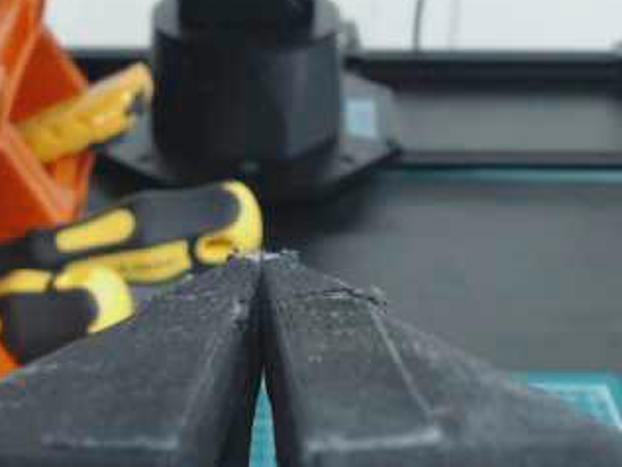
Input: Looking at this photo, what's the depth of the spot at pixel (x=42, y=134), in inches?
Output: 19.1 inches.
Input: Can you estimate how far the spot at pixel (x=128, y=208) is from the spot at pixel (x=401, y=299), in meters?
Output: 0.306 meters.
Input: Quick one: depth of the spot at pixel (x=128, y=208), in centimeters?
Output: 39.7 centimeters.
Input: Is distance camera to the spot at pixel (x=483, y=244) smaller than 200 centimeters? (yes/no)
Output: Yes.
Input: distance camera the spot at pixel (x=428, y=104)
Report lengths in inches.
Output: 35.4 inches.
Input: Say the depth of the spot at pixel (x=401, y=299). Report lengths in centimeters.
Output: 68.1 centimeters.
